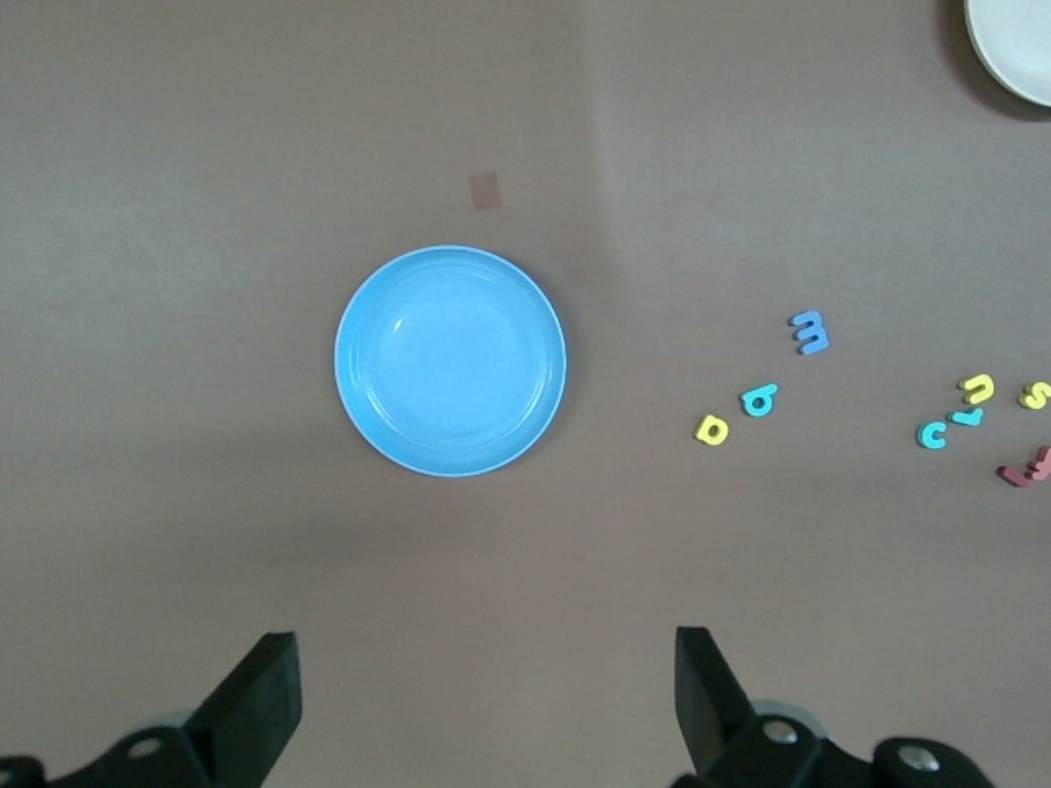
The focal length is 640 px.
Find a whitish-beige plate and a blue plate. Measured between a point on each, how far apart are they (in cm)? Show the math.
Whitish-beige plate: pixel (1010, 40), depth ≈ 52.1 cm
Blue plate: pixel (452, 363), depth ≈ 56.3 cm
Difference across the image ≈ 53.3 cm
Depth difference = 56.3 - 52.1 = 4.2 cm
Straight-line distance = √(difference across the image² + depth difference²) = √(53.3² + 4.2²) = 53.5 cm
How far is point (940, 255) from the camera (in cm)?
55.6
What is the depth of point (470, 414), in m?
0.569
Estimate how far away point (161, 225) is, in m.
0.549
